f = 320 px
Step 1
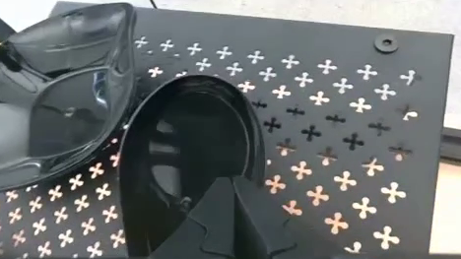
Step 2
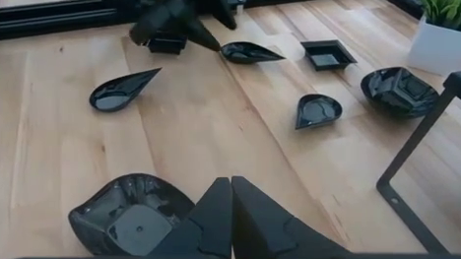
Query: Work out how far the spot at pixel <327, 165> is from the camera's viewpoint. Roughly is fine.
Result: 35 centimeters or so.
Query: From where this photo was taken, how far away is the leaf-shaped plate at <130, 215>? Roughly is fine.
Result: Approximately 26 centimeters.
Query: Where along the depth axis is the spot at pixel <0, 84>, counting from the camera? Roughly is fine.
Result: 39 centimeters from the camera.
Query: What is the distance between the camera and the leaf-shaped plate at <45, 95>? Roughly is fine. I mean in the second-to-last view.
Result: 15 centimeters or so.
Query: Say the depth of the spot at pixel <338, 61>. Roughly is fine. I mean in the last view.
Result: About 48 centimeters from the camera.
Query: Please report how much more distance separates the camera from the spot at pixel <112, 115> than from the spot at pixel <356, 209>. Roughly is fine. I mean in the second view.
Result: Roughly 6 centimeters farther from the camera.
